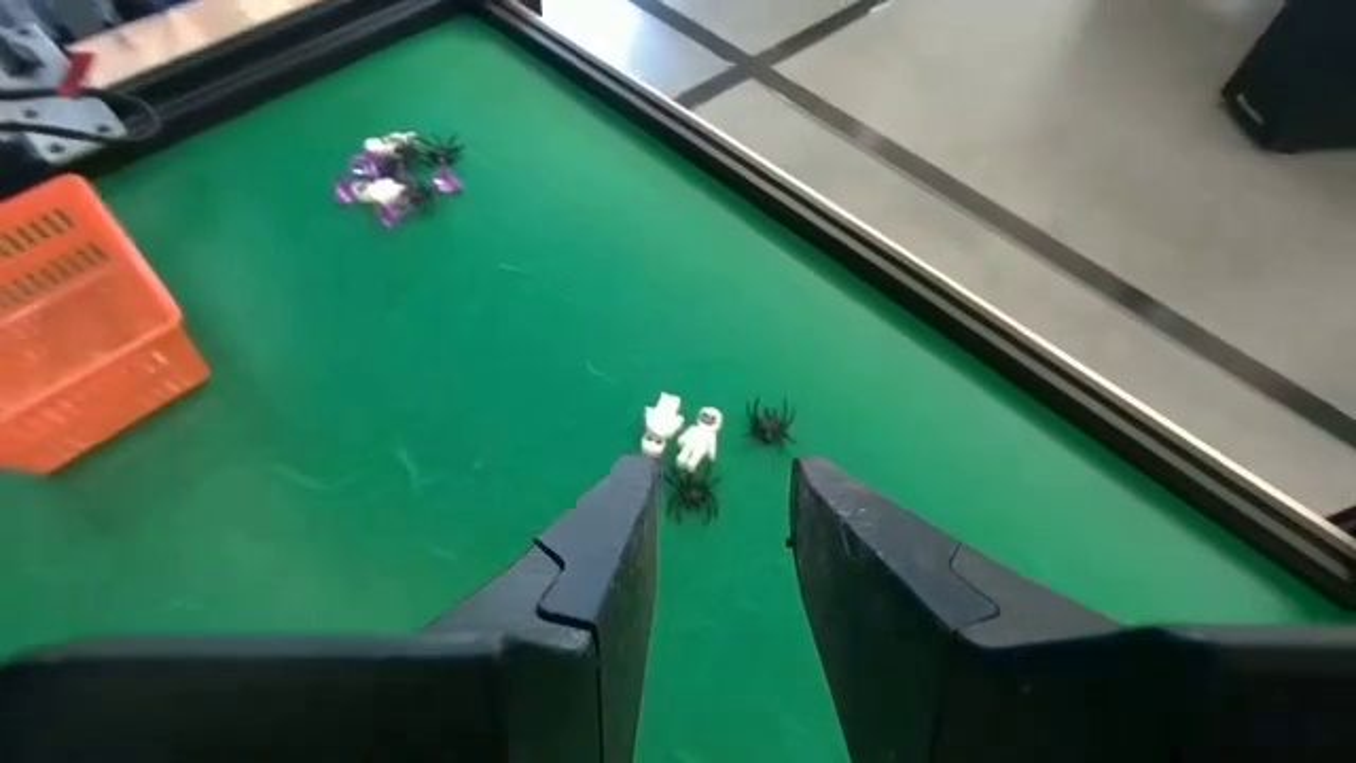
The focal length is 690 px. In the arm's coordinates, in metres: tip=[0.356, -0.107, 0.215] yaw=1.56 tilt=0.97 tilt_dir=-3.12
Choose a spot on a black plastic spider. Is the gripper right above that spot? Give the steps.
Black plastic spider: pixel (770, 420)
Spot straight below the gripper: (717, 721)
Error right in the image: about 0.032 m
Error up in the image: about 0.146 m
Image right, in the arm's axes = (cos(yaw), sin(yaw)) = (cos(1.56), sin(1.56)) = (0.011, 1.000)
Image up, in the arm's axes = (-sin(yaw), cos(yaw)) = (-1.000, 0.011)
Move = error right * image right + error up * image up = 0.032 * (0.011, 1.000) + 0.146 * (-1.000, 0.011) = (-0.146, 0.034) m
New position = tip + move = (0.356, -0.107) + (-0.146, 0.034) = (0.210, -0.073) m
Length of the move = sqrt((-0.146)^2 + 0.034^2) = 0.150 m
Lined up (within 0.02 m)? 0.150 >= 0.02, so no
